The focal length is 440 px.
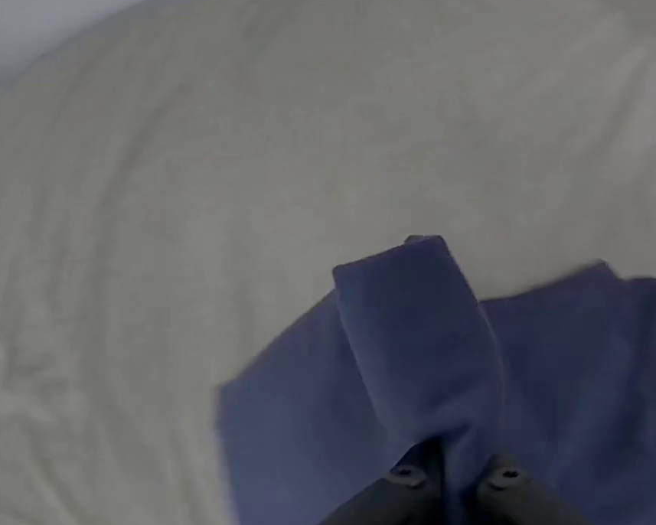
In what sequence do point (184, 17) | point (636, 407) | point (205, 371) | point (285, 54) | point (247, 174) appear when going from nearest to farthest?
point (636, 407) → point (205, 371) → point (247, 174) → point (285, 54) → point (184, 17)

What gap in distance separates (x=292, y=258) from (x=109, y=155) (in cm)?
29.6

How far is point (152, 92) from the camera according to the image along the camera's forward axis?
515 millimetres

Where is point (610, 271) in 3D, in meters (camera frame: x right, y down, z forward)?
(0.181, 0.006, 0.239)

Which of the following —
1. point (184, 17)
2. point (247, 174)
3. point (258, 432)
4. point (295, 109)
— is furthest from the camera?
point (184, 17)

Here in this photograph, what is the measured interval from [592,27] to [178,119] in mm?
467

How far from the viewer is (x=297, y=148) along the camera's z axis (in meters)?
0.378

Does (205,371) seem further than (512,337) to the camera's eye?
Yes

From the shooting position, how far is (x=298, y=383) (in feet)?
0.866

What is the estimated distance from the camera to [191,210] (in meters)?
0.375

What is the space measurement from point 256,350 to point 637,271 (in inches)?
10.35

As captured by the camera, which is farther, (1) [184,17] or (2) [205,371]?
(1) [184,17]

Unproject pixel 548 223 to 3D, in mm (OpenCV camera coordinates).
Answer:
(152, -28, 274)

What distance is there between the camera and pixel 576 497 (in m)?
0.170

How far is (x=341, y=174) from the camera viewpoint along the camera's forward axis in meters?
0.349

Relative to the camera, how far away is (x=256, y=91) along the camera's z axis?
1.458 ft

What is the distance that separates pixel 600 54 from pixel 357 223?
30.4 cm

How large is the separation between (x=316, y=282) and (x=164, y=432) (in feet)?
0.493

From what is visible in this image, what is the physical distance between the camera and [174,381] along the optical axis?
0.296m

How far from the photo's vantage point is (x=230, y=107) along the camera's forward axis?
44.1cm

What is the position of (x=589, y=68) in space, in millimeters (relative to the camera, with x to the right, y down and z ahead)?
(240, -193, 336)

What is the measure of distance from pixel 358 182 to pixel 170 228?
0.169 meters
